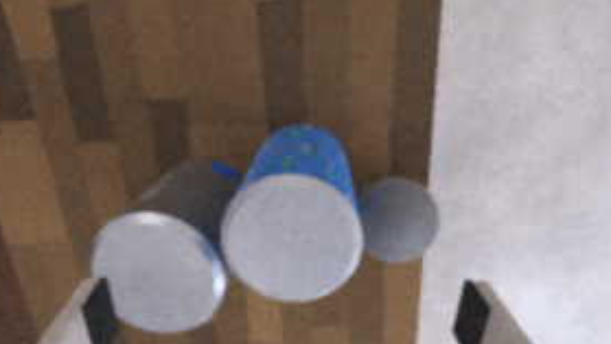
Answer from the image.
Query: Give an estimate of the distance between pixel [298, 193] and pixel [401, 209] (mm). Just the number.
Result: 99
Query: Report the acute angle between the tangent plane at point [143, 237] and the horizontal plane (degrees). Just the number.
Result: 0
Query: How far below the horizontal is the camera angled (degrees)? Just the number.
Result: 73
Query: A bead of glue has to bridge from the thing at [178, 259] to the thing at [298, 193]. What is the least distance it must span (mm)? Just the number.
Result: 8
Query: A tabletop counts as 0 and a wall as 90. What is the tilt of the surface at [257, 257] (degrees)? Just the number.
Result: 0
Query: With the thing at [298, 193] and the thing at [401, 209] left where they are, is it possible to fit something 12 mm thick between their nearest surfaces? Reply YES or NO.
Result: NO
